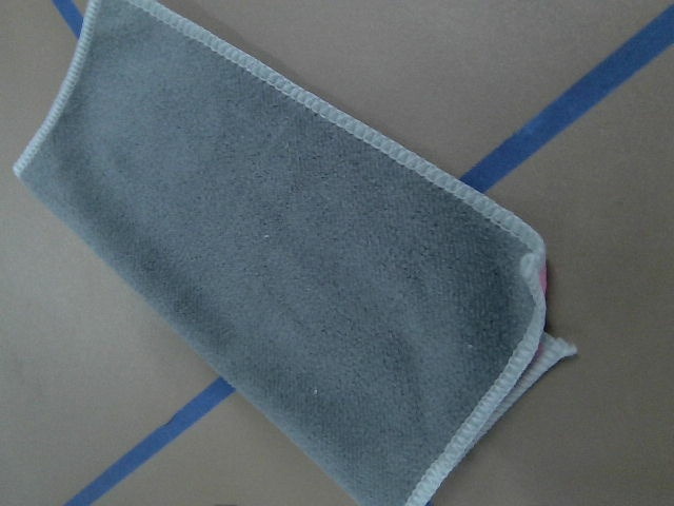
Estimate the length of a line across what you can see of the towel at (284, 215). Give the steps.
True size ~ 26.2 cm
Edges: (83, 28), (498, 415)
Apparent size = sqrt((498 - 83)**2 + (415 - 28)**2) = 567 px
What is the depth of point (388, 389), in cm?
19.9
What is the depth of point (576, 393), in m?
0.174
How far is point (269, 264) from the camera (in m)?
0.215
